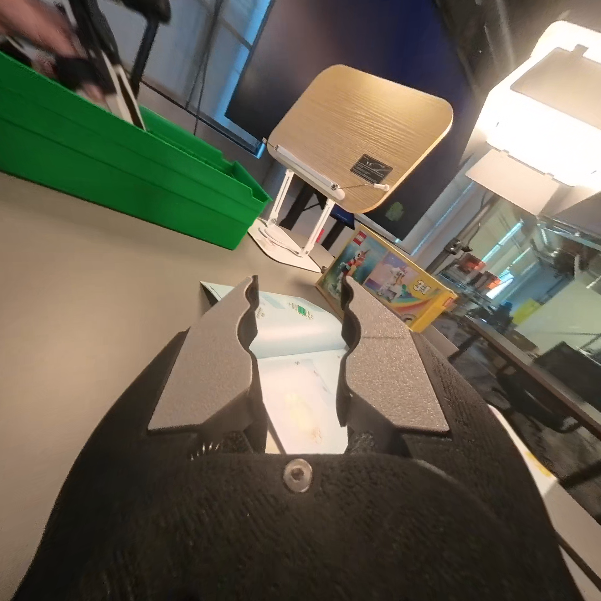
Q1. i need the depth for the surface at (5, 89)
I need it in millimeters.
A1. around 216 mm

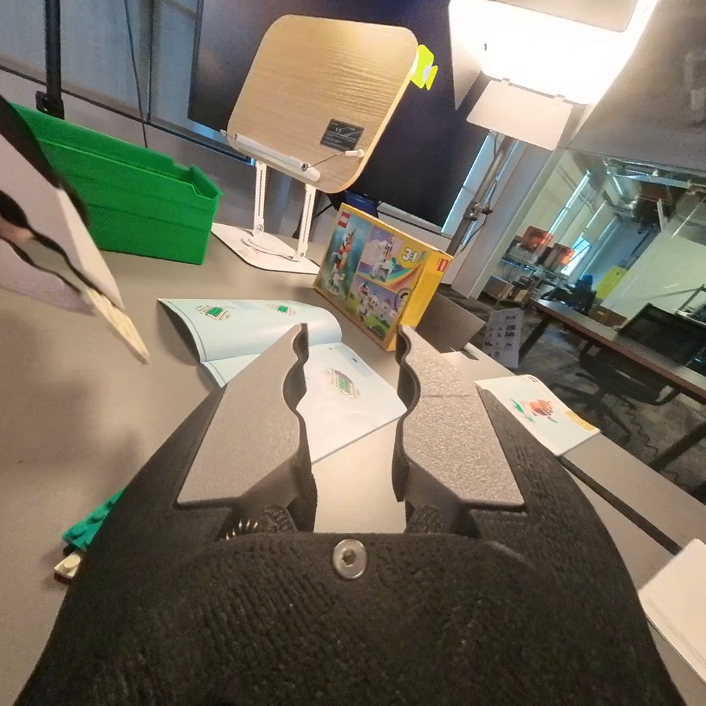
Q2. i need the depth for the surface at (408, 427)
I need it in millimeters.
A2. around 80 mm

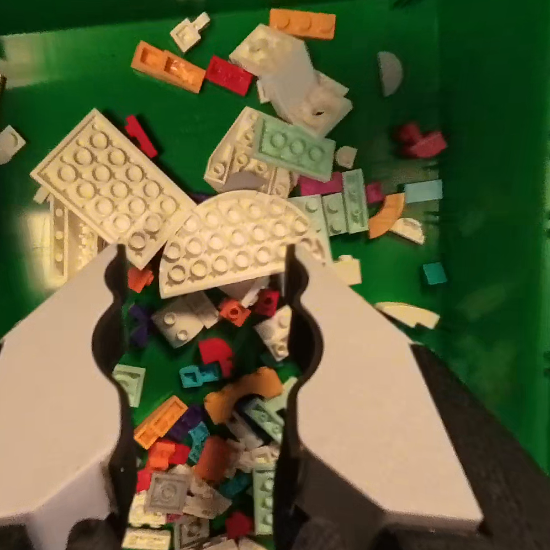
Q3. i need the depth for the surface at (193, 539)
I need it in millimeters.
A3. around 188 mm

